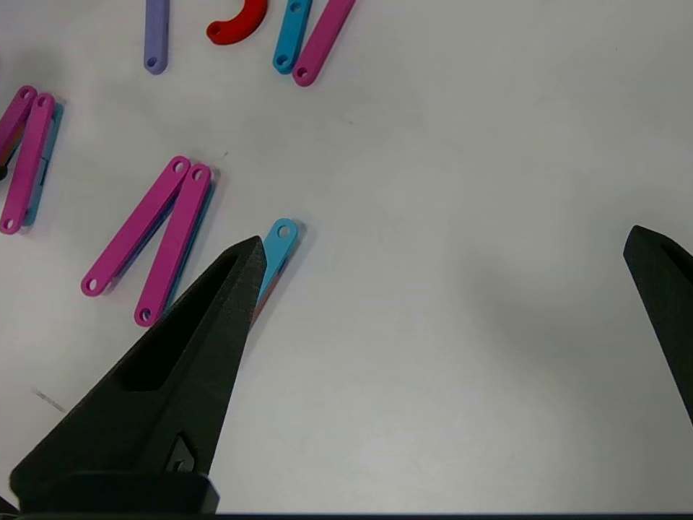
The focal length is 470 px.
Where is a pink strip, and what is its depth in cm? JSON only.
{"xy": [185, 211], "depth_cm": 35.6}
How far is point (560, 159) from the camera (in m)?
0.320
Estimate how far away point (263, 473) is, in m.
0.309
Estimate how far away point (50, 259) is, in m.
0.386
